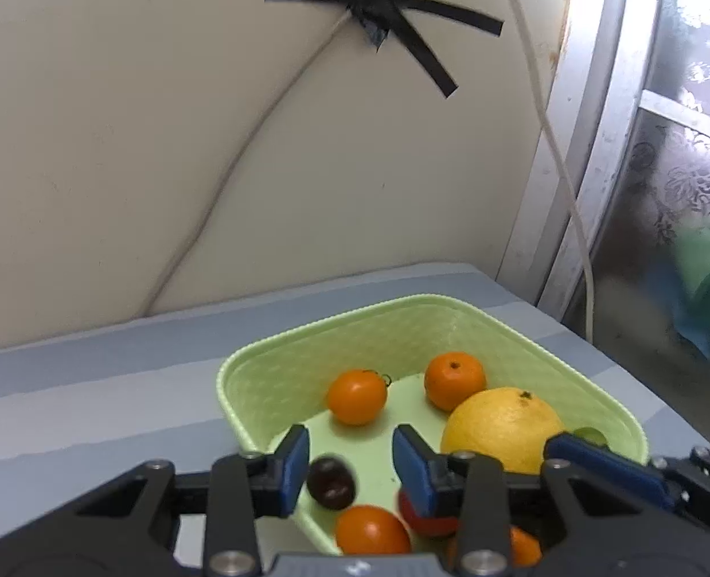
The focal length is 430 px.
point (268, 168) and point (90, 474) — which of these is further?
point (268, 168)

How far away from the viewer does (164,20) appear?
220 mm

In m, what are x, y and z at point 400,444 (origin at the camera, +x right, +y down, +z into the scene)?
(0.014, 0.048, 0.127)

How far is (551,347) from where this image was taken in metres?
0.339

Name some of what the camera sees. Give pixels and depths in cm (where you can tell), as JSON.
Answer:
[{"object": "dark plum", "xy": [330, 483]}, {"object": "large yellow citrus", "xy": [502, 429], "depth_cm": 16.6}, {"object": "light green basket", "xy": [474, 322], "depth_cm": 26.0}, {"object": "blue-grey striped cloth", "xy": [61, 418], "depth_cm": 20.2}, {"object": "taped cable", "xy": [233, 167]}]

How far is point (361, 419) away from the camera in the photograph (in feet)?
0.720

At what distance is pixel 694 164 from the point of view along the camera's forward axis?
33.3 centimetres

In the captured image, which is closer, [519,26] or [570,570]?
[570,570]

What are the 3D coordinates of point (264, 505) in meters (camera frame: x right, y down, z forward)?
(-0.022, 0.052, 0.092)

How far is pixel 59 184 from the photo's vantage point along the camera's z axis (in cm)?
23.5

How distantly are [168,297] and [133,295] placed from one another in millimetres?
29

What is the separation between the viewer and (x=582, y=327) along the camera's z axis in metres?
0.502

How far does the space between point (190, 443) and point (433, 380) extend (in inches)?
5.51

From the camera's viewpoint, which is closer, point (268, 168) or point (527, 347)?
point (527, 347)

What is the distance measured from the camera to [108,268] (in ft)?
0.927

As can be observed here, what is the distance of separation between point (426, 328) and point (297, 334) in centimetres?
9.2

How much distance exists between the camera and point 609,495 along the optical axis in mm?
69

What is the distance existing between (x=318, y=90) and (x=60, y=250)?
0.732ft
